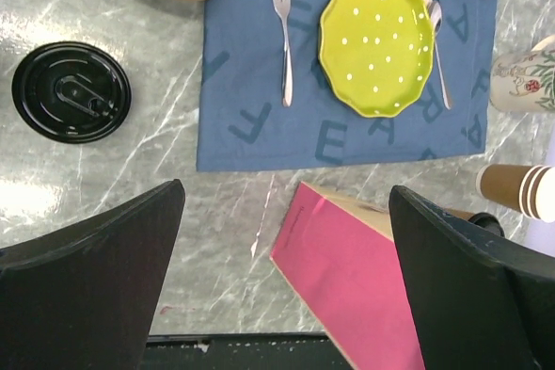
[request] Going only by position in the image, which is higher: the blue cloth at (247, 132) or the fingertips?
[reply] the blue cloth at (247, 132)
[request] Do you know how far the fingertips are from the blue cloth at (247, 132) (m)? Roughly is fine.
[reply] 0.30 meters
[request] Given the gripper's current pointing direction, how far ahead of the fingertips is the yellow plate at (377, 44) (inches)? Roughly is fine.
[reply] 14 inches
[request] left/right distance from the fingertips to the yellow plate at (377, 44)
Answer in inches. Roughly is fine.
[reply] right 4 inches
